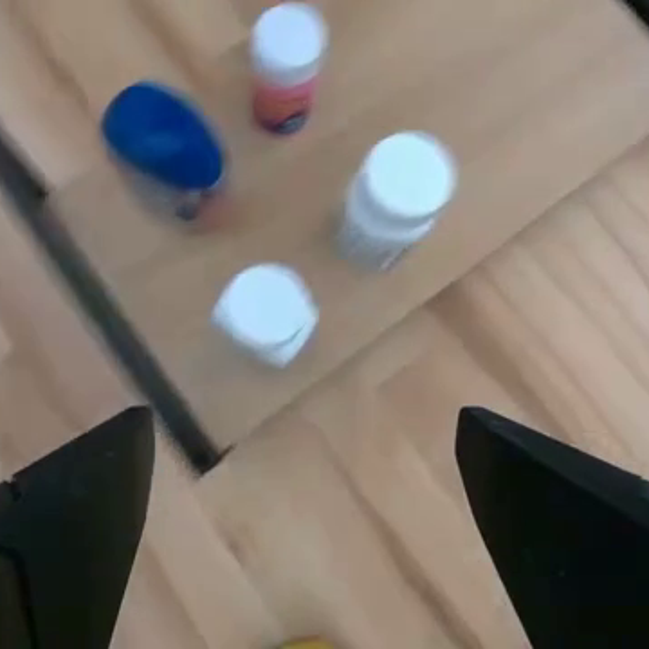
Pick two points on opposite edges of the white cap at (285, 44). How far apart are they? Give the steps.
Physical size ≈ 4.0 cm
Edges: (251, 44), (327, 44)
Size in the image = 327 - 251 = 76 px
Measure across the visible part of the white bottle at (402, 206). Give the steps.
Physical size ≈ 4.4 cm
Edges: (356, 175), (431, 225)
Size in the image = sqrt((431 - 356)^2 + (225 - 175)^2) = 90 px
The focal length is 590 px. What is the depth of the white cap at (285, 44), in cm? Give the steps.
Depth = focal length * physical size / size in the image = 590 * 4.0 / 76 = 31.1 cm
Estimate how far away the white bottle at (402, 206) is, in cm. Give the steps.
Depth = focal length * physical size / size in the image = 590 * 4.4 / 90 = 28.8 cm
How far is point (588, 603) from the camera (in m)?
0.072
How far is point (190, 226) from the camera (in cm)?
37.1
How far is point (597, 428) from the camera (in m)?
0.399
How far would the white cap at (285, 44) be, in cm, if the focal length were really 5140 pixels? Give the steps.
Depth = focal length * physical size / size in the image = 5140 * 4.0 / 76 = 270.5 cm
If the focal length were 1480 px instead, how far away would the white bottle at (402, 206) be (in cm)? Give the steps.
Depth = focal length * physical size / size in the image = 1480 * 4.4 / 90 = 72.4 cm
